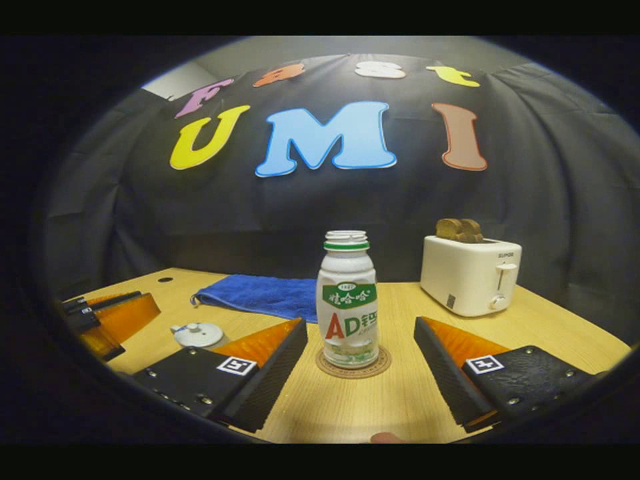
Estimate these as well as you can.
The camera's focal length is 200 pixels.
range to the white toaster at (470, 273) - 24.5cm
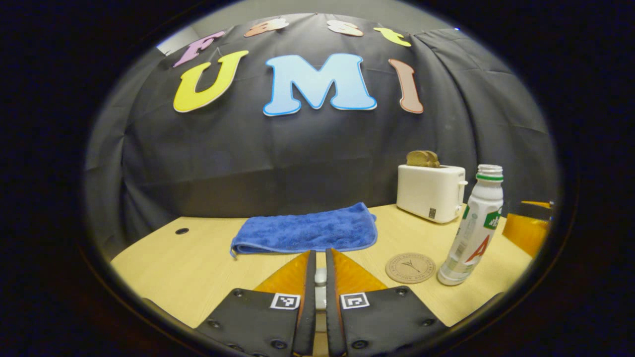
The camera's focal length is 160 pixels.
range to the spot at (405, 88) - 52.0cm
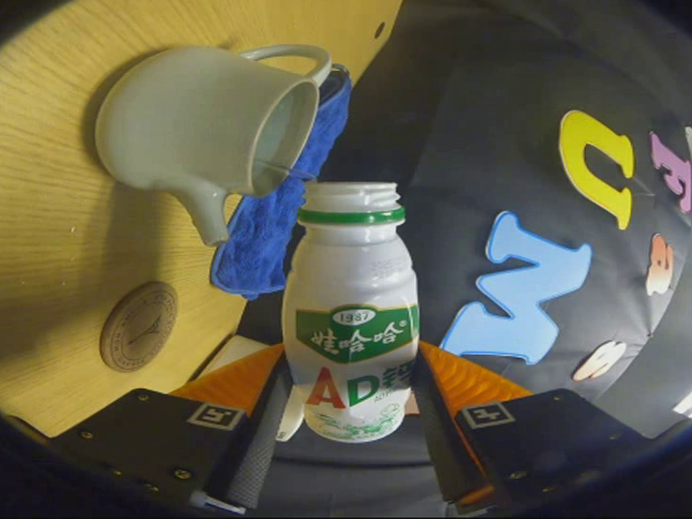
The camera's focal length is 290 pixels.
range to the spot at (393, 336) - 10.5cm
